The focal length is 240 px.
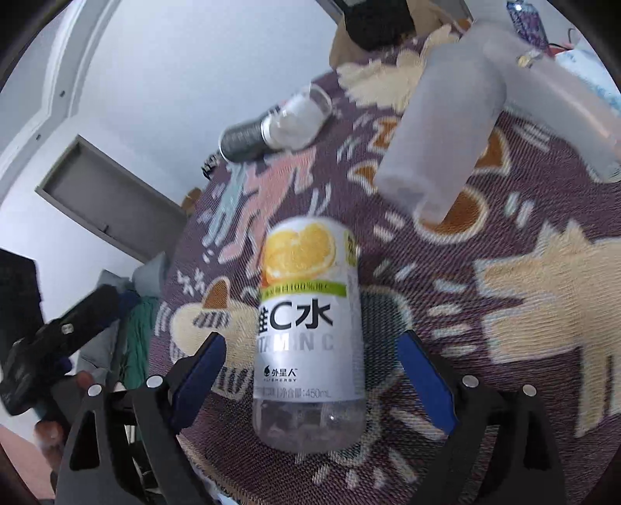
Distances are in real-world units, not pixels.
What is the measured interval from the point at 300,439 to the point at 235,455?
13.5 cm

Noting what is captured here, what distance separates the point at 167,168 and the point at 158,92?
3.159 feet

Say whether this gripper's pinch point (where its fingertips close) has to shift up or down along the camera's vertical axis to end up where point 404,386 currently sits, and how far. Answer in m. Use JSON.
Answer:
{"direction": "down", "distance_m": 0.035}

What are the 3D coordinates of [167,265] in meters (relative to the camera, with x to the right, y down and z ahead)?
(-1.002, -0.008, 1.457)

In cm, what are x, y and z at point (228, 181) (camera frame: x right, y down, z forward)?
(-17.5, -17.9, 46.5)

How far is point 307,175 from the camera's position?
286 millimetres

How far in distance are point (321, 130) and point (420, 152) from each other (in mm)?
252

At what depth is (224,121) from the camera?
1649mm

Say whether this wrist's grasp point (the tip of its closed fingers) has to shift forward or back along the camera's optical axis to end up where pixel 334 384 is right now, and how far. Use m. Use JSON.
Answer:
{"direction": "back", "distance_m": 0.030}

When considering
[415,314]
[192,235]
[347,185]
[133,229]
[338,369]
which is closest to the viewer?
[338,369]

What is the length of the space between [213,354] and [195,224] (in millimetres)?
390

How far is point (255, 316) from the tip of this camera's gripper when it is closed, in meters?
0.109

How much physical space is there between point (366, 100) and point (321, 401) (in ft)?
1.289

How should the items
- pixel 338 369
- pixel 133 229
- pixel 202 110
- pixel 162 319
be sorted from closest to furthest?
pixel 338 369, pixel 162 319, pixel 202 110, pixel 133 229

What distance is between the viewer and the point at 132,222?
6.692ft

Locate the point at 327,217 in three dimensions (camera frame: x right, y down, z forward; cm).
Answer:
(1.6, -4.7, 22.6)

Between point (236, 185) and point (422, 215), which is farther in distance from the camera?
point (236, 185)

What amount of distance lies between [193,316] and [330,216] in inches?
9.06

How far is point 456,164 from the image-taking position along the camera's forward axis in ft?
0.411

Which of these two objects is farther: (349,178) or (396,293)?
(349,178)

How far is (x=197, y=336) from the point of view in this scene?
0.880 feet

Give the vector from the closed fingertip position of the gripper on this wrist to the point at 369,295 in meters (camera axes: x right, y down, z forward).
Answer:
(0.041, -0.016, 0.034)

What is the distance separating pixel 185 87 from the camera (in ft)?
4.311

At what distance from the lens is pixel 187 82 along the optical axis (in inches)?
50.21

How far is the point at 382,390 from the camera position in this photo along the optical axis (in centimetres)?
12.7

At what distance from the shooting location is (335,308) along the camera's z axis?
119 millimetres

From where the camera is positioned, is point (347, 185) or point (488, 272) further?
point (347, 185)
